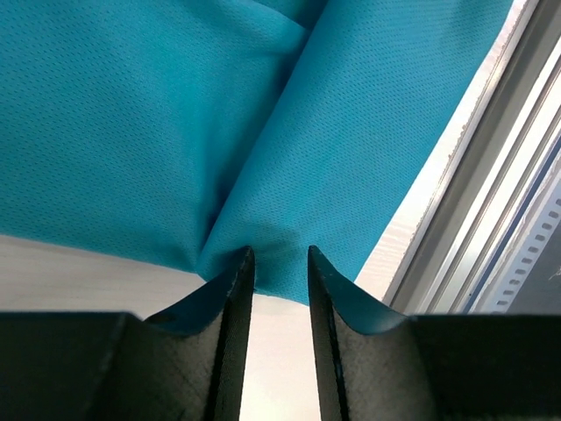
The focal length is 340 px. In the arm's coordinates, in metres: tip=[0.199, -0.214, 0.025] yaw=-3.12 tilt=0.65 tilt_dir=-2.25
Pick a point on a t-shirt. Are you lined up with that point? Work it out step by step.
T-shirt: pixel (307, 132)
Where the gripper would land if lowered straight down: (275, 250)
Offset right in the picture ≈ 0.013 m
Offset up in the picture ≈ 0.051 m
Picture right, in the arm's axes = (cos(yaw), sin(yaw)) = (cos(-3.12), sin(-3.12)) = (-1.000, -0.022)
Picture up, in the arm's axes = (-sin(yaw), cos(yaw)) = (0.022, -1.000)
Move = offset right × picture right + offset up × picture up = 0.013 × (-1.000, -0.022) + 0.051 × (0.022, -1.000) = (-0.012, -0.051) m
Goal = tip + move = (0.199, -0.214) + (-0.012, -0.051) = (0.187, -0.265) m
Distance to move = √((-0.012)² + (-0.051)²) = 0.052 m
Lined up (within 0.02 m)? 0.052 ≥ 0.02, so no
